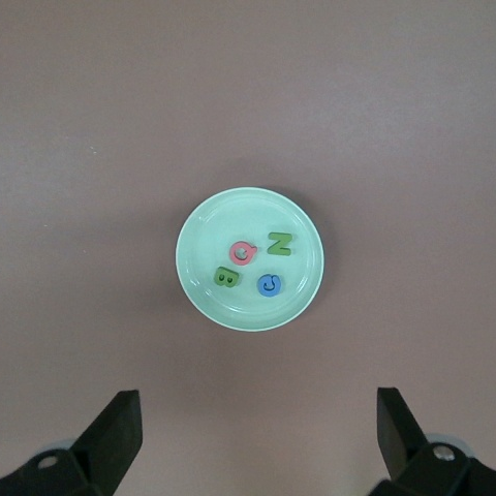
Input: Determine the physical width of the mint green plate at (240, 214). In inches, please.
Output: Approximately 7.7in.
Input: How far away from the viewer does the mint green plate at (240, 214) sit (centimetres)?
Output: Approximately 54.1cm.
